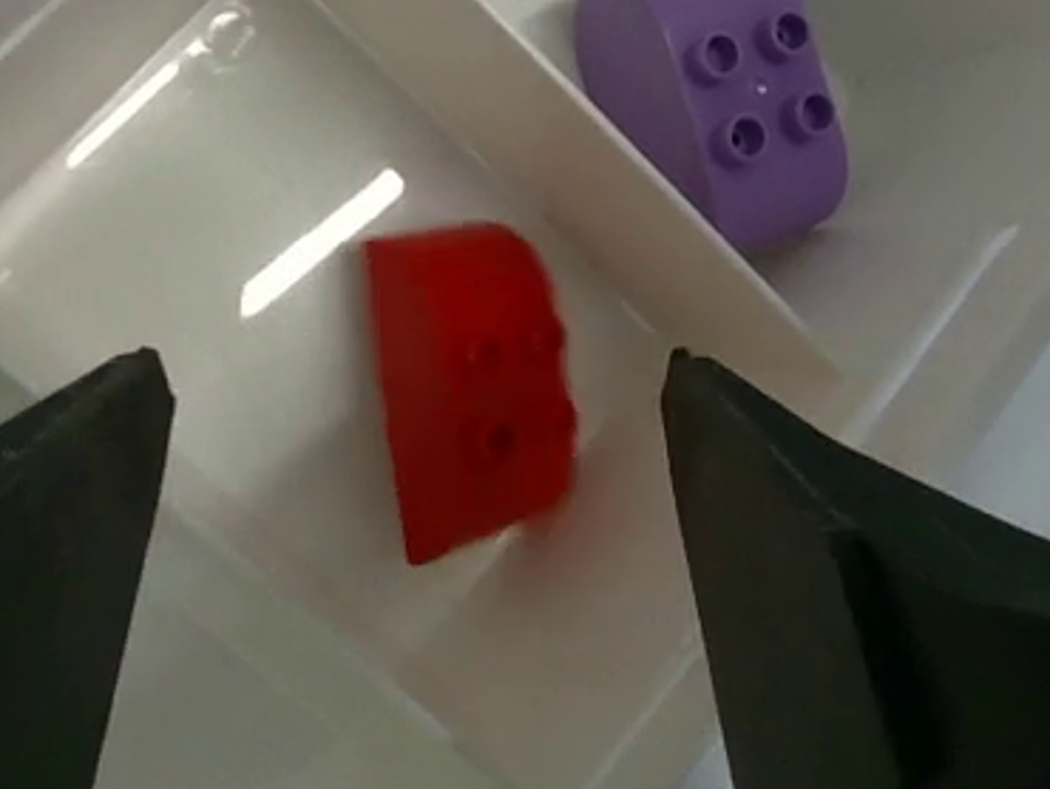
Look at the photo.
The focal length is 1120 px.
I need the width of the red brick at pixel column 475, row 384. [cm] 3.6
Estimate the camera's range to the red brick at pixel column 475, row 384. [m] 0.209
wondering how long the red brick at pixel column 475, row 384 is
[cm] 6.0
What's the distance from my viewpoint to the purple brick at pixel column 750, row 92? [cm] 21.0
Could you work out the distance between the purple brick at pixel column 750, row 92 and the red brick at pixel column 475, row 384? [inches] 3.0
